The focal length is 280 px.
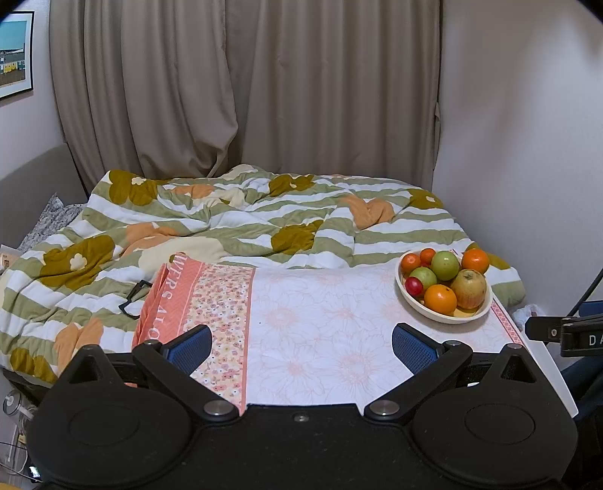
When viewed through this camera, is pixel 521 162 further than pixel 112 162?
No

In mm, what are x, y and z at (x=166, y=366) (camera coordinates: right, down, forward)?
(-45, 34, 80)

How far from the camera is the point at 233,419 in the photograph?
0.197 feet

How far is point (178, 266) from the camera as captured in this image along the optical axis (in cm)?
53.5

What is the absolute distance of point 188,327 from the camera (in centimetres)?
42.2

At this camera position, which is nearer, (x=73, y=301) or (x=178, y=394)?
(x=178, y=394)

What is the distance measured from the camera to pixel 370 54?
1125 mm

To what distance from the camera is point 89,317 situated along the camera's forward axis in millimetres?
650

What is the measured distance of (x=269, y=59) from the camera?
44.47 inches

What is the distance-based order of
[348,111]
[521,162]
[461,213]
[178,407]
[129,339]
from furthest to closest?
[348,111], [461,213], [521,162], [129,339], [178,407]

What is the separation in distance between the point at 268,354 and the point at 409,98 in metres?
1.508

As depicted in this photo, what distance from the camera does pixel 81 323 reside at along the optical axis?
0.626 meters

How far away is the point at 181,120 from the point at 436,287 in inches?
54.23

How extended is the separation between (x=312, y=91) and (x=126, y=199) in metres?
1.041

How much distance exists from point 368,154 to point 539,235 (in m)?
1.044

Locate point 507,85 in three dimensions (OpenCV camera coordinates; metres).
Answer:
(0.805, -0.697, 0.719)

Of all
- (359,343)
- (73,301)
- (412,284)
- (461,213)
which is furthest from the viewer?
(461,213)

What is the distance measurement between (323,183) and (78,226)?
1.113m

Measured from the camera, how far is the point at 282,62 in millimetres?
1164

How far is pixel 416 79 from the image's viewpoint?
1204 mm

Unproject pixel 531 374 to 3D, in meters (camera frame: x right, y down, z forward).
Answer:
(0.077, 0.038, 0.066)

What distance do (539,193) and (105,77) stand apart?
79.59 inches
